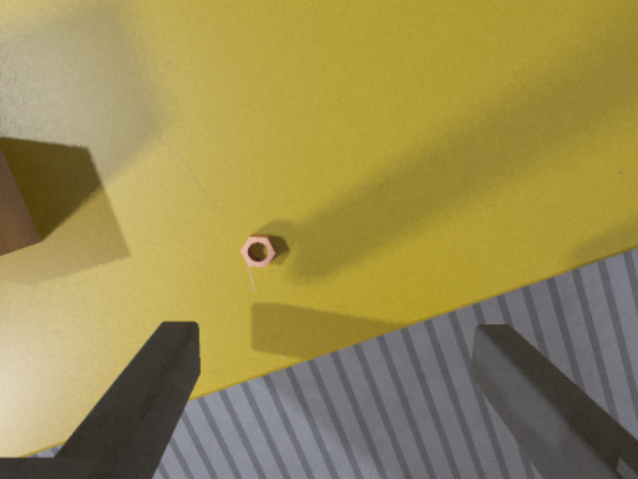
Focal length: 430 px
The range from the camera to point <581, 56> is 12.8 centimetres.
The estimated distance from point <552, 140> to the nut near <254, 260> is 10.0 centimetres.
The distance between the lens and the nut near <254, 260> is 14.0 centimetres.
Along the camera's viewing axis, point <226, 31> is 12.8 centimetres out.
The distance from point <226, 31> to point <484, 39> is 7.6 centimetres.
